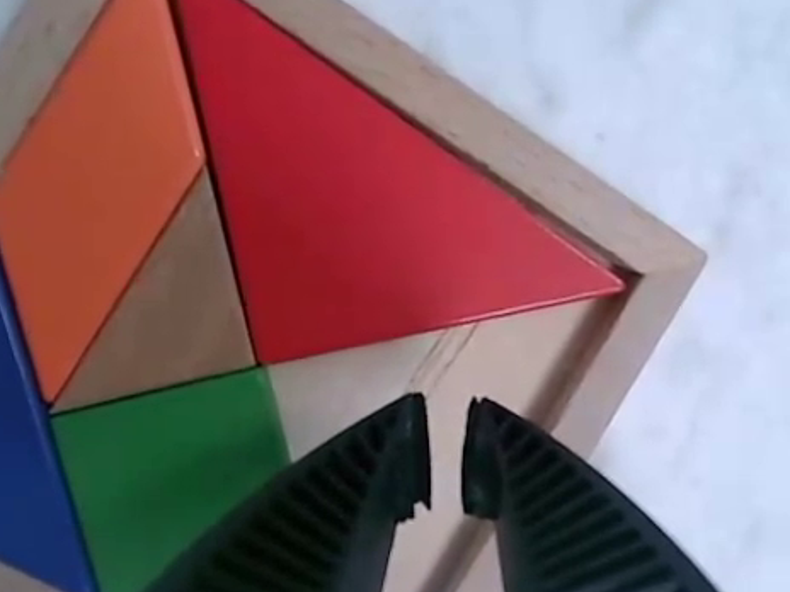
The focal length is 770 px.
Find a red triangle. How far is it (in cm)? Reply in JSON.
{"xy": [370, 239], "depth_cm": 13.5}
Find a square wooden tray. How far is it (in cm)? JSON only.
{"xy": [562, 366], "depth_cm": 15.0}
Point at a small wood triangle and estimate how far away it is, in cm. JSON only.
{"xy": [174, 332], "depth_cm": 13.0}
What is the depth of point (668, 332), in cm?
15.6
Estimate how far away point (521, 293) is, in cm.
14.1
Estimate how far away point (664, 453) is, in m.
0.158
